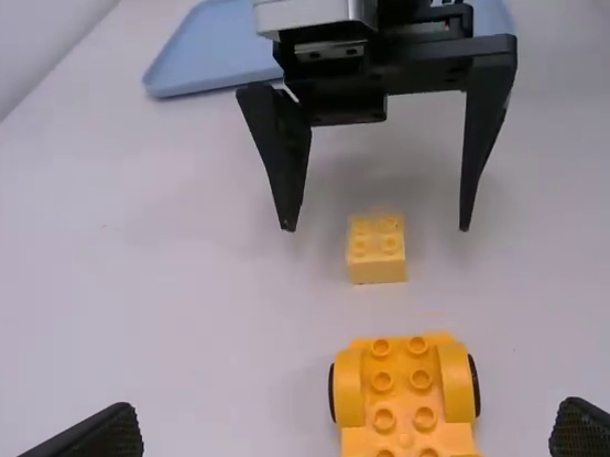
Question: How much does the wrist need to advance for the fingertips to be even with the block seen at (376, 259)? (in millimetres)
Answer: 138

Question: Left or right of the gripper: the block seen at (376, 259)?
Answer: right

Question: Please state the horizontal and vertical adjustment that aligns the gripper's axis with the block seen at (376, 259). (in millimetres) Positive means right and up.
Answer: (16, -24)

